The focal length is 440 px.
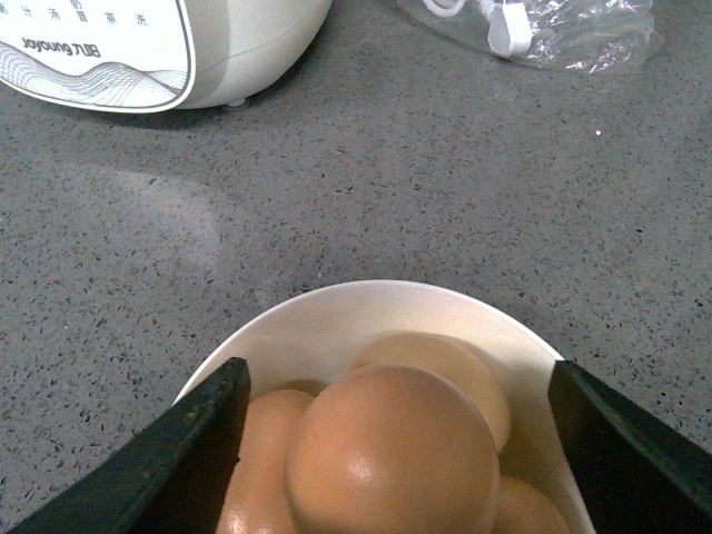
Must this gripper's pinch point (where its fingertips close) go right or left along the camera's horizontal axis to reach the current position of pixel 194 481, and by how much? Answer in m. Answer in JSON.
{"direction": "left", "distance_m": 0.036}

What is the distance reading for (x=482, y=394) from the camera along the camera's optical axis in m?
0.117

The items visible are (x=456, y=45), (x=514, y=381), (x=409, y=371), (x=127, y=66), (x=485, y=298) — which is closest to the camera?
(x=409, y=371)

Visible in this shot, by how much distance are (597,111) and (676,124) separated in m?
0.044

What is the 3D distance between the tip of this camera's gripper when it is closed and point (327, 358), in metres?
0.043

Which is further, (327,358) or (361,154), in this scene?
(361,154)

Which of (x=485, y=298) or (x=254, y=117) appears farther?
(x=254, y=117)

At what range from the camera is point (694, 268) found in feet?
0.640

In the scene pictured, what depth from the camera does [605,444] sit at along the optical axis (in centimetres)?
7.9

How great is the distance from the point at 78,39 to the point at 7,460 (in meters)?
0.188

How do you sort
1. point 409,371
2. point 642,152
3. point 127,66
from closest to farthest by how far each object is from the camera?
point 409,371
point 127,66
point 642,152

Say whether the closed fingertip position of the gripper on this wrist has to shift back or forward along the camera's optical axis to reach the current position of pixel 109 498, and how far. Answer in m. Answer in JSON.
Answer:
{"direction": "back", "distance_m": 0.039}

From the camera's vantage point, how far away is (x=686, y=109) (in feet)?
0.875

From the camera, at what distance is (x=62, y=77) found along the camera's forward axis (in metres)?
0.233

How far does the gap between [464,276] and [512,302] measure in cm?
2.3

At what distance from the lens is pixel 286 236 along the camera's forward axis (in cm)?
21.3

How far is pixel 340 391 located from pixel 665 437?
5.5cm

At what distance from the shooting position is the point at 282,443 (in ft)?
0.371

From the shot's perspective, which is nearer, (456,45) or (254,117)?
(254,117)

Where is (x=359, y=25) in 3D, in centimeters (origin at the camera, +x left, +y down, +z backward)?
(-0.2, -19.5, -34.6)

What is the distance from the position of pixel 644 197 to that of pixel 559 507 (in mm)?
175

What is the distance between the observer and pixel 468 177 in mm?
235

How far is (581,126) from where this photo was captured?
26.0cm

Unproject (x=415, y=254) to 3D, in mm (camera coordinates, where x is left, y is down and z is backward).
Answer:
(-27, -8, -204)

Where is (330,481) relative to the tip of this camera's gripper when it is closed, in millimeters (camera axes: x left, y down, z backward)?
(12, 12, 28)

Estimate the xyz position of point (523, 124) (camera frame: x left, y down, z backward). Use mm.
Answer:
(-99, -88, -262)

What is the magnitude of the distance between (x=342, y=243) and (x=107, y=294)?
10.7 centimetres
